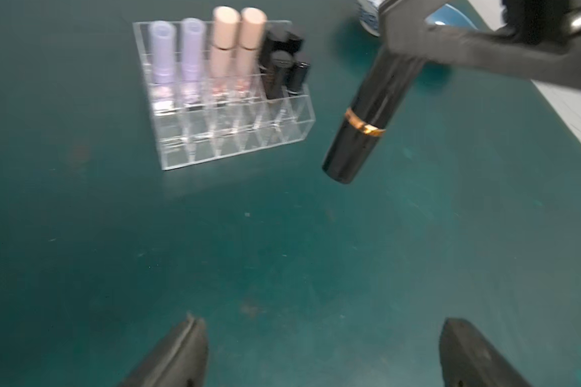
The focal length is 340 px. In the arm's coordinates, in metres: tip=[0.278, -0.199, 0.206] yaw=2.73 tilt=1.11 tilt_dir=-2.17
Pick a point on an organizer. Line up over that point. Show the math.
Organizer: pixel (227, 133)
Where the gripper would land: (228, 375)
Offset right in the image ≈ -0.032 m
Offset up in the image ≈ 0.188 m
Image right, in the arm's axes = (cos(yaw), sin(yaw)) = (cos(2.73), sin(2.73)) = (-0.916, 0.400)
Image up, in the arm's axes = (-sin(yaw), cos(yaw)) = (-0.400, -0.916)
Move = offset right × image right + offset up × image up = -0.032 × (-0.916, 0.400) + 0.188 × (-0.400, -0.916) = (-0.046, -0.185) m
Target = tip + move = (0.278, -0.199) + (-0.046, -0.185) = (0.232, -0.384) m
Distance to move = √((-0.046)² + (-0.185)²) = 0.191 m
Lined up to begin with (within 0.02 m)? 0.191 ≥ 0.02, so no
